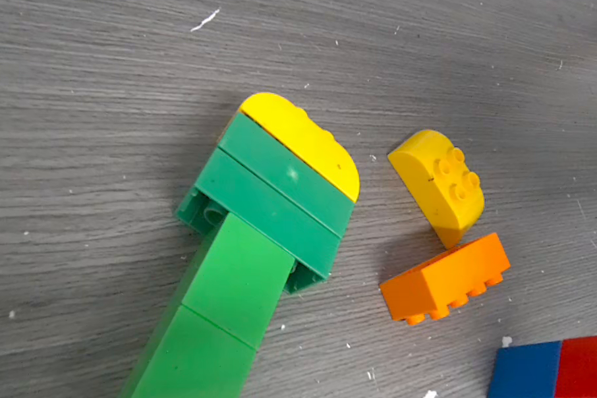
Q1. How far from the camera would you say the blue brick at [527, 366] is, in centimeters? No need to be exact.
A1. 23 cm

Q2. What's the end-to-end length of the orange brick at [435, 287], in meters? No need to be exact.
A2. 0.07 m

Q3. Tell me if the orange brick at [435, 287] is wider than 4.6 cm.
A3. no

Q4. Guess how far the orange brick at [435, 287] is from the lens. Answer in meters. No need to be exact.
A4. 0.20 m

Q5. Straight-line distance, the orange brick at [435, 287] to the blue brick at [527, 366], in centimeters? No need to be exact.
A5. 8 cm

